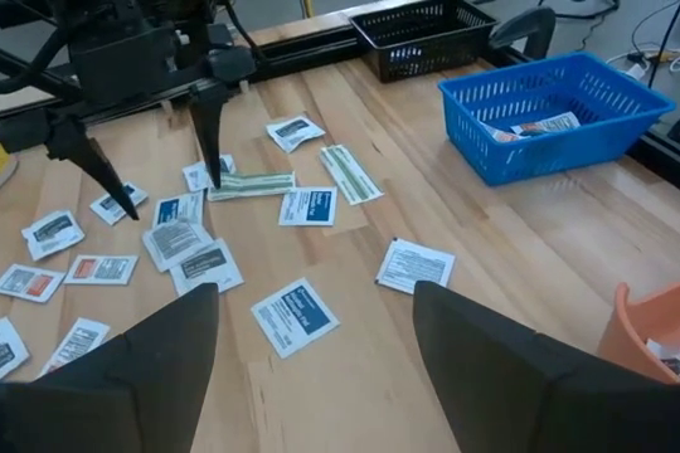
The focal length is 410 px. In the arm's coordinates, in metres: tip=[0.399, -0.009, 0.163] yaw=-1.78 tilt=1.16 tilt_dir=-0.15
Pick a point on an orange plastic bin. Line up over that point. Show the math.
Orange plastic bin: at (652, 318)
Where the gripper would land: below the image
Offset right in the image ≈ 0.190 m
Offset up in the image ≈ 0.068 m
Image right, in the arm's axes = (cos(yaw), sin(yaw)) = (cos(-1.78), sin(-1.78)) = (-0.208, -0.978)
Image up, in the arm's axes = (-sin(yaw), cos(yaw)) = (0.978, -0.208)
Move = offset right · image right + offset up · image up = 0.190 · (-0.208, -0.978) + 0.068 · (0.978, -0.208) = (0.027, -0.200) m
Target = tip + move = (0.399, -0.009) + (0.027, -0.200) = (0.426, -0.209) m
Distance to move = √(0.027² + (-0.200)²) = 0.202 m
Lined up already (within 0.02 m)? 0.202 ≥ 0.02, so no
